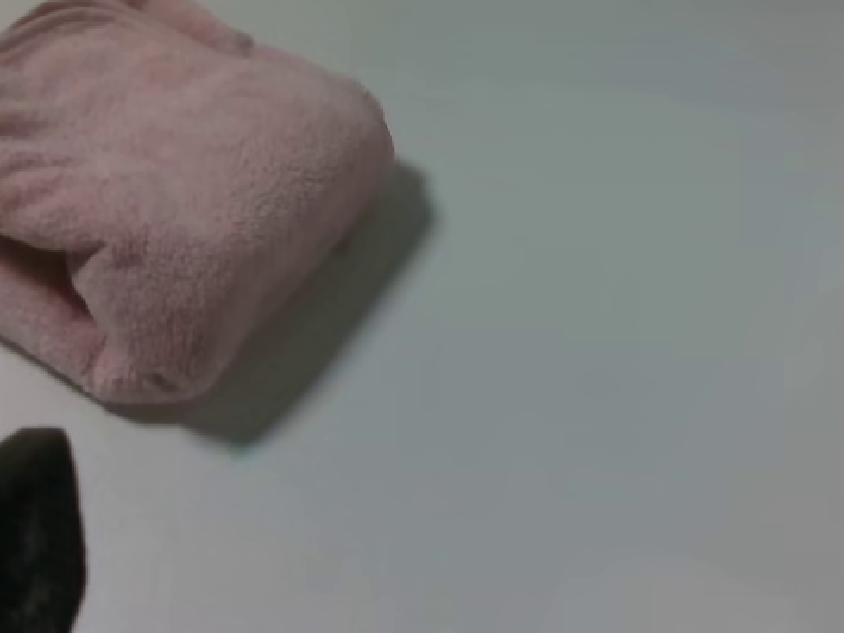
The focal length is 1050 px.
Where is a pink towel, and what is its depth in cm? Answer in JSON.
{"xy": [144, 238], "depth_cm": 37.3}
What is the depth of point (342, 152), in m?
0.432
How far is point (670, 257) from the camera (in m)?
0.482
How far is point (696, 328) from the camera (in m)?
0.455
